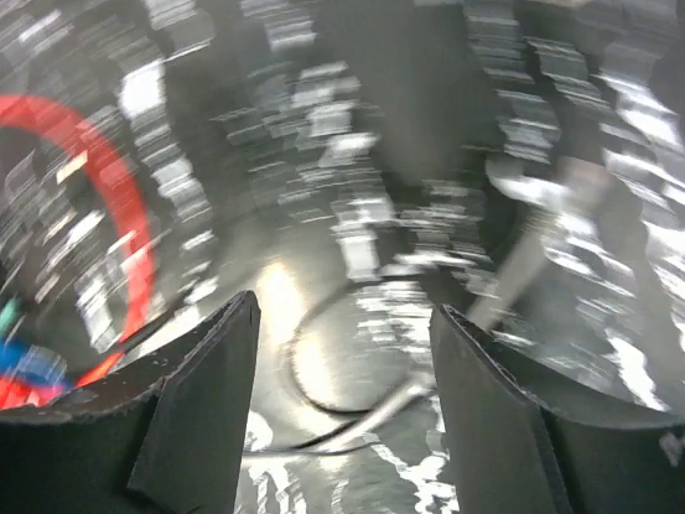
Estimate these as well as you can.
> Work out how far the spot at pixel (662, 404) is from the camera's viewpoint. Measure in mm.
About 255 millimeters
> Camera distance of the spot at pixel (380, 178), in mm?
About 271 millimeters
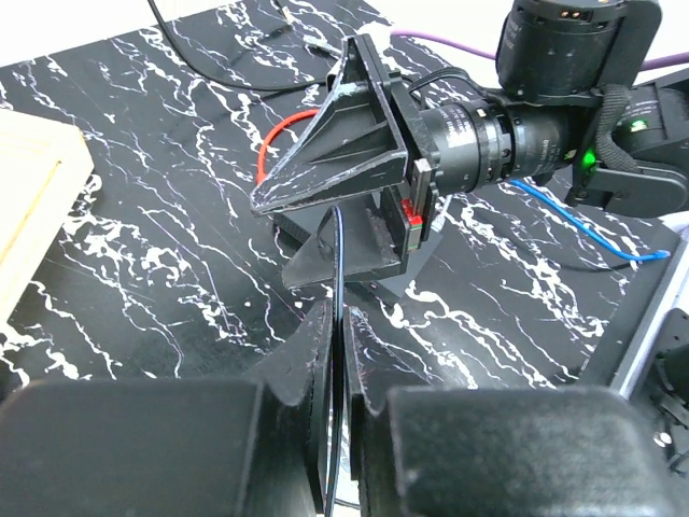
> Work out how far the spot at pixel (596, 189) is from the camera's viewpoint. Measure in mm.
About 247 millimeters
> Camera distance of the spot at pixel (146, 165), in mm?
About 454 millimeters
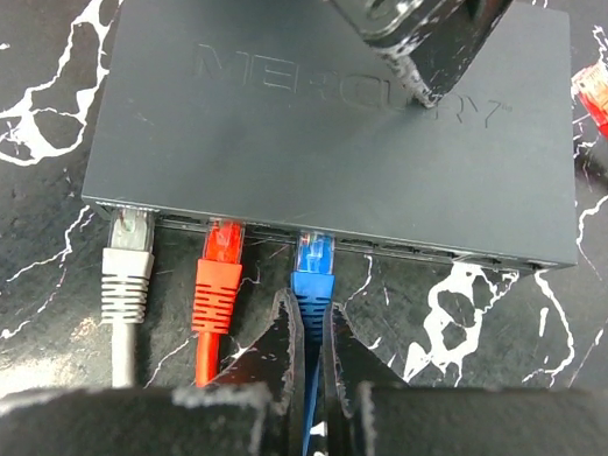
> Work out how far the spot at pixel (40, 5) is from the camera's viewpoint. Measure in mm.
About 171 millimeters
> Camera distance of the spot at pixel (353, 286), in mm?
About 161 millimeters
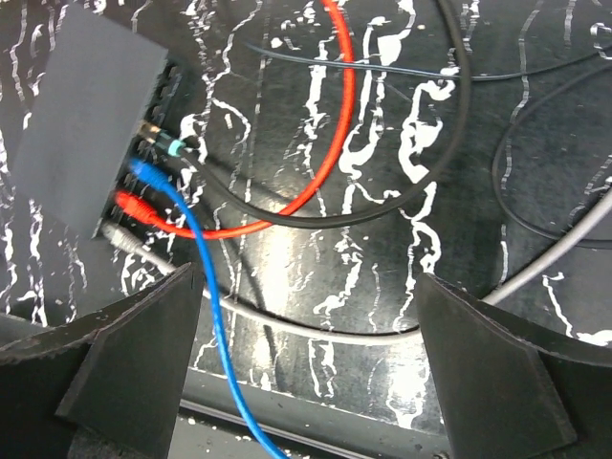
> Work out how far the spot at pixel (470, 381) is from the camera's viewpoint. Measure in mm.
About 97 millimeters
> Camera distance of the spot at pixel (559, 320), in mm?
About 227 millimeters
